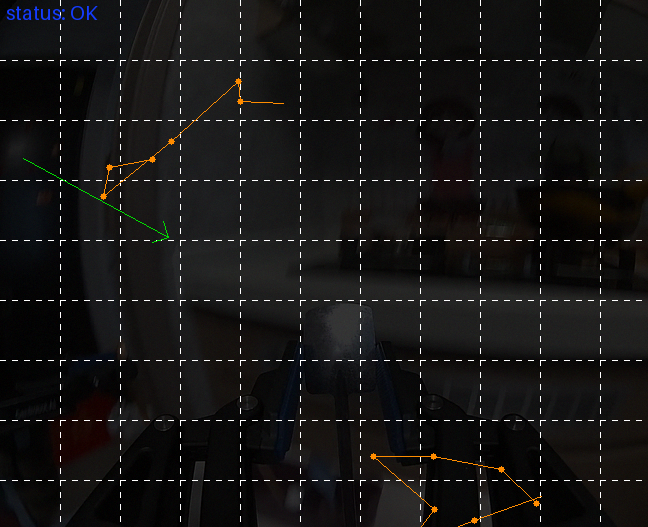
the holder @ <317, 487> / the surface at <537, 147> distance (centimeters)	95.6
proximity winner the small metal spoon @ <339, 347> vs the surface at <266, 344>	small metal spoon @ <339, 347>
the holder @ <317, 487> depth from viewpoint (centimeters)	28.2
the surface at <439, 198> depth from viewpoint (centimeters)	79.1
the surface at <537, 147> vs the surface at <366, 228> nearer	surface at <537, 147>
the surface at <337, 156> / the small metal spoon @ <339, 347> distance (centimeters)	92.4
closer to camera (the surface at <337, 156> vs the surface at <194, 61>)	surface at <194, 61>
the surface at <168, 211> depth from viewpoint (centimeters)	49.8
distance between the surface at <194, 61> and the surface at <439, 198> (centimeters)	77.1
